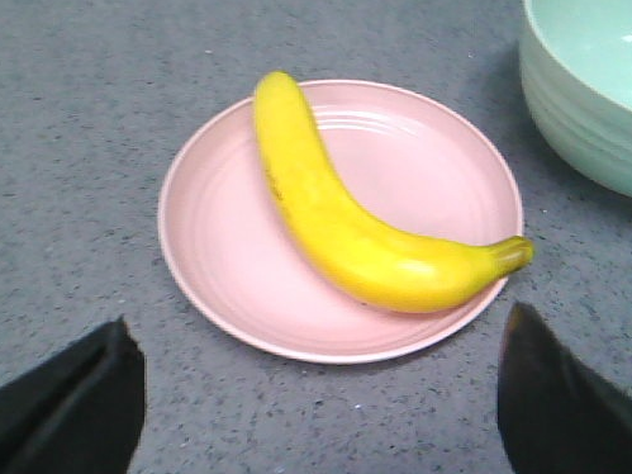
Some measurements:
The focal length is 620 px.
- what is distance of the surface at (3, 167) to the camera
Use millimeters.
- roughly 384 millimeters
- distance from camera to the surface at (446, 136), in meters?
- roughly 0.38 meters
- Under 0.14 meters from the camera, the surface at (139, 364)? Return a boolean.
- true
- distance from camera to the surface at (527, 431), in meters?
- roughly 0.10 meters
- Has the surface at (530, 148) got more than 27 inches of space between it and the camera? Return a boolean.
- false
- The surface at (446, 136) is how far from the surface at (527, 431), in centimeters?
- roughly 30 centimeters
